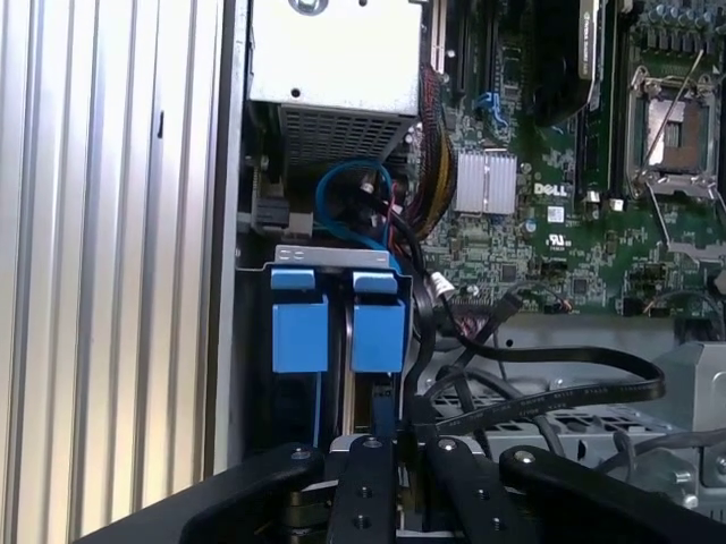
Checking: how far is the motherboard at (522, 243) from my camera right now?
a: 7.1 inches
b: 12.9 inches
-> b
Checking: how far is the spot at (660, 489) from my camera right now?
a: 3.8 inches
b: 1.8 inches
c: 8.1 inches
-> c
Checking: how far is the spot at (702, 271) from my camera right now?
a: 7.8 inches
b: 24.5 inches
c: 13.8 inches
-> c
Checking: how far is the spot at (172, 237) from my camera right now?
a: 5.6 inches
b: 12.3 inches
-> b
Checking: how far is the spot at (597, 490) from my camera right now?
a: 3.8 inches
b: 7.5 inches
-> a
Checking: how far is the spot at (33, 325) from my camera right now?
a: 59.1 inches
b: 11.6 inches
c: 34.4 inches
d: 20.0 inches
-> b
Range to the spot at (66, 110)?
a: 38.6 inches
b: 11.8 inches
c: 69.7 inches
d: 21.4 inches
-> b
